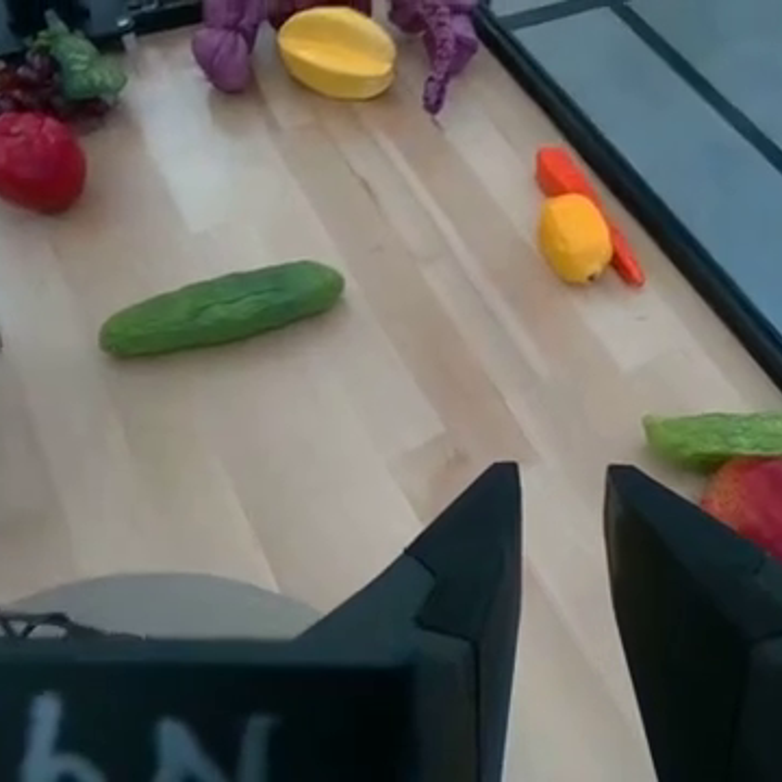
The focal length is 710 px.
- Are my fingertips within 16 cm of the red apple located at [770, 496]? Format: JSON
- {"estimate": false}
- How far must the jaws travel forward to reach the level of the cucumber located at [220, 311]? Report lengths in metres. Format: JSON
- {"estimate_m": 0.363}
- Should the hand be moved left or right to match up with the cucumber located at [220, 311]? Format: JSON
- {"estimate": "left"}
